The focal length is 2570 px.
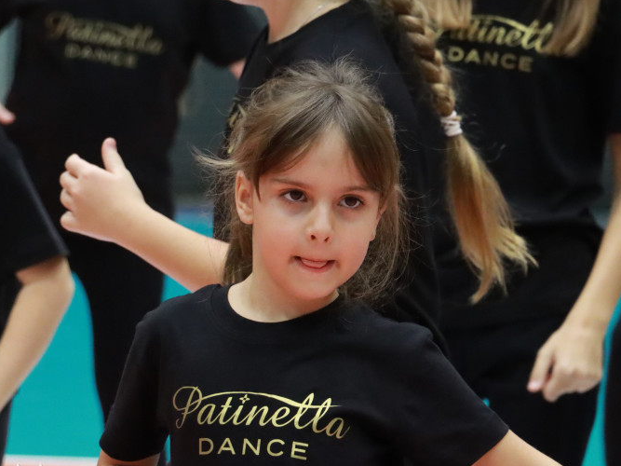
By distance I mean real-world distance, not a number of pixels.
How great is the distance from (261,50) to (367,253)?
565 mm

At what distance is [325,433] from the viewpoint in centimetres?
346

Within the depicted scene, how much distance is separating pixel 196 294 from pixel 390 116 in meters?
0.39

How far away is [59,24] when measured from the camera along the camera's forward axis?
286 inches

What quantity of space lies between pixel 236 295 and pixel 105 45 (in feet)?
12.0

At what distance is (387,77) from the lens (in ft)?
13.1

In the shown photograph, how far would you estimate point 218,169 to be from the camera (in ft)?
13.2

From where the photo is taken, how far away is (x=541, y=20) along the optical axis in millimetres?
5417

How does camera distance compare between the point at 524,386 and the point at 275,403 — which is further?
the point at 524,386

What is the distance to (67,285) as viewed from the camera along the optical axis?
5.50m

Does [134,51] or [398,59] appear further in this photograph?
[134,51]

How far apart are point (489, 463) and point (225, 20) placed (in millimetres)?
4108

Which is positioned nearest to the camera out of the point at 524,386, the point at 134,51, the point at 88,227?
the point at 88,227

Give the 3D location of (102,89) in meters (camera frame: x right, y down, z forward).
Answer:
(-0.59, -0.41, 7.30)

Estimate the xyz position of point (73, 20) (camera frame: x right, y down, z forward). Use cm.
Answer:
(-67, -60, 725)

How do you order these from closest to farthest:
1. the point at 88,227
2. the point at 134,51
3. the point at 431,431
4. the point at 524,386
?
the point at 431,431, the point at 88,227, the point at 524,386, the point at 134,51

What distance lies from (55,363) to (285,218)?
850 cm

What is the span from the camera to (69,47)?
727 centimetres

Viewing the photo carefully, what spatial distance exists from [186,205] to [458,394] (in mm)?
14887

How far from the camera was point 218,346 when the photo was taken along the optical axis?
357cm

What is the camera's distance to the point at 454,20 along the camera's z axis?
17.8 ft

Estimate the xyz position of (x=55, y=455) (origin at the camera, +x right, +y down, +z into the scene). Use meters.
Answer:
(-0.91, 0.79, 9.15)

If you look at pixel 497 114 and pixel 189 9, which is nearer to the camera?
pixel 497 114
